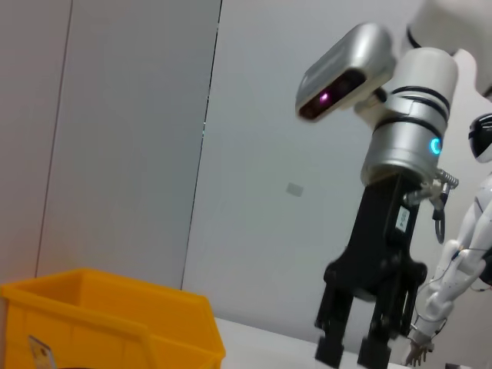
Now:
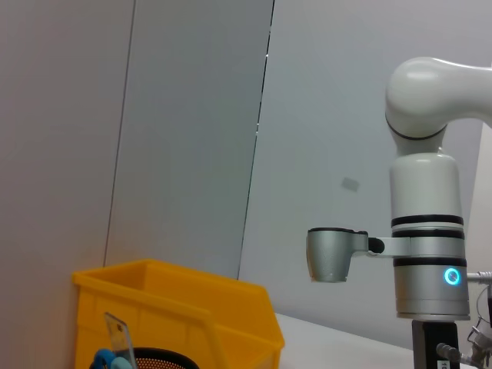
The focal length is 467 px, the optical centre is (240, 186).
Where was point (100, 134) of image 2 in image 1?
[31, 138]
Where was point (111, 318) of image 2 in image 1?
[34, 342]
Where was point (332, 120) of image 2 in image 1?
[277, 125]
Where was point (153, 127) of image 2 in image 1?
[91, 130]
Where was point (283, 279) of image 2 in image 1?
[227, 284]
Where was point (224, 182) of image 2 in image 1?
[168, 186]
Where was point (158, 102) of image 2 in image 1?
[97, 104]
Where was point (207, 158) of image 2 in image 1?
[151, 162]
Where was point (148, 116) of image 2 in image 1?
[86, 119]
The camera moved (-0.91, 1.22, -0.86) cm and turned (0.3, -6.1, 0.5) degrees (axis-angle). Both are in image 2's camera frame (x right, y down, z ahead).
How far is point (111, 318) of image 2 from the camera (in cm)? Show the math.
Same point in image 1: (34, 342)
Lens distortion: small
Without the rotation = (34, 342) rotated by (-0.3, 6.1, -0.5) degrees = (92, 340)
Shift in y = 340 - 318 = 22 px
Pixels from centre = 340 - 186 = 154 px
Depth = (focal length * move down - pixels from centre * move ahead) / shift = (467 * 1.22 - 154 * (-0.86)) / 22 = (569.74 - (-132.44)) / 22 = 702.18 / 22 = 31.9 cm
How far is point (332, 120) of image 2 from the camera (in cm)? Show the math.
Same point in image 1: (277, 125)
Lens distortion: small
Without the rotation = (277, 125) rotated by (-0.3, 6.1, -0.5) degrees = (327, 126)
Shift in y = 126 - 120 = 6 px, too small to triangulate
Depth ~ 89.2 cm
